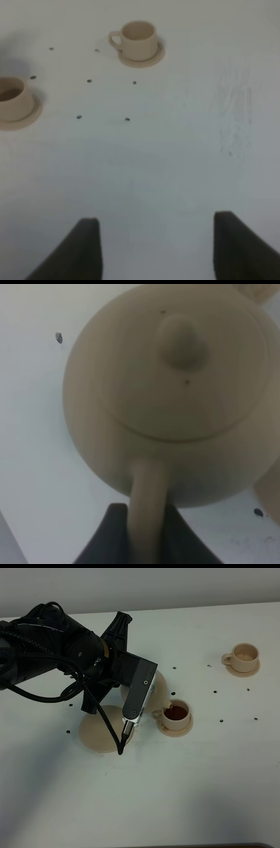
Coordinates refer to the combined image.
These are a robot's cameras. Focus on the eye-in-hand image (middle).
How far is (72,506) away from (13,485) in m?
0.073

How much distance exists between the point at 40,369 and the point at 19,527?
6.78 inches

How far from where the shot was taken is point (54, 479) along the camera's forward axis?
0.283m

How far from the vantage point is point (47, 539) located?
1.049 feet

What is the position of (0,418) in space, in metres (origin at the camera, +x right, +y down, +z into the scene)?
(-0.116, -0.005, 0.295)

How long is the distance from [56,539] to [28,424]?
0.108 m

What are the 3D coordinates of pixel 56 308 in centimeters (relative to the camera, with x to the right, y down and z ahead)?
(-5.1, -7.1, 21.8)

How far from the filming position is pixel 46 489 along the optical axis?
294mm

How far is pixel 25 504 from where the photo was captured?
0.320 m

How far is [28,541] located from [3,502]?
4.4 centimetres

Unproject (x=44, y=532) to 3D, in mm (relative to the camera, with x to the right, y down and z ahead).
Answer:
(-86, 98, 319)

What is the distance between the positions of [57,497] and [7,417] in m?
0.077

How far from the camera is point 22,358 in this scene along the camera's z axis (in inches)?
9.95

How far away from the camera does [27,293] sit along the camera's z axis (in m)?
0.228

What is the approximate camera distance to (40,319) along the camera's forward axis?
229 mm

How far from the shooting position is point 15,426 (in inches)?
11.30

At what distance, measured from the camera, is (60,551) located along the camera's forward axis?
315 millimetres

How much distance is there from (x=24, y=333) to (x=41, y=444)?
0.279 ft
